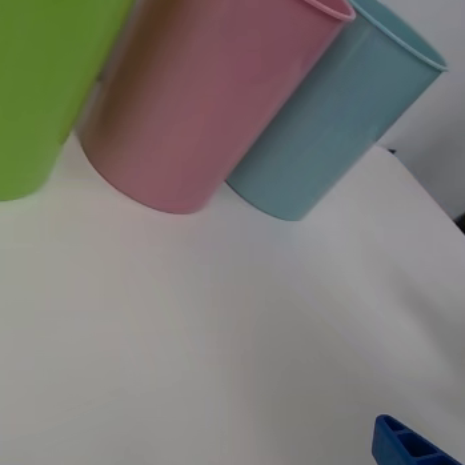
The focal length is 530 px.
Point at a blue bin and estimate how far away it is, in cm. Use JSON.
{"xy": [373, 69], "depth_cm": 48.6}
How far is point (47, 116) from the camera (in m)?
0.363
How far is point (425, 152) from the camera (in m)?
1.129
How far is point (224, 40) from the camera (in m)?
0.391
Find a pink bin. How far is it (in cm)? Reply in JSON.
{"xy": [223, 25], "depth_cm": 38.4}
